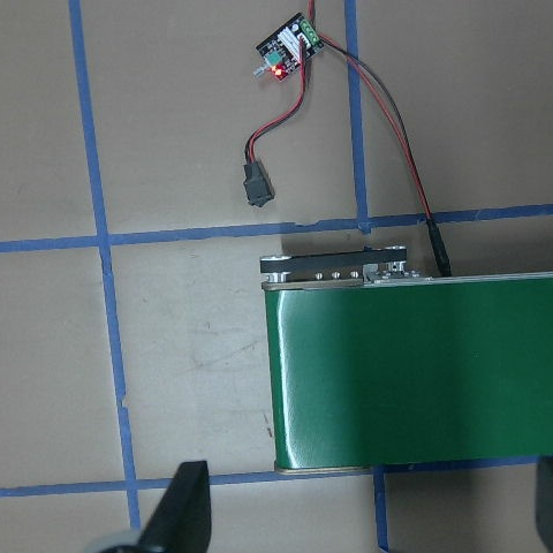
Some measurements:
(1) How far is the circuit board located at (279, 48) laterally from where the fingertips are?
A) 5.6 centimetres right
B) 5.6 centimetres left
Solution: B) 5.6 centimetres left
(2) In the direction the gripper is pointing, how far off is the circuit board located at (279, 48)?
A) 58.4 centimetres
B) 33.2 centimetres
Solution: B) 33.2 centimetres
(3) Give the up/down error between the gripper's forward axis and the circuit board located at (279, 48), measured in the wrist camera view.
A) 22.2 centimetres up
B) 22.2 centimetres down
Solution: A) 22.2 centimetres up
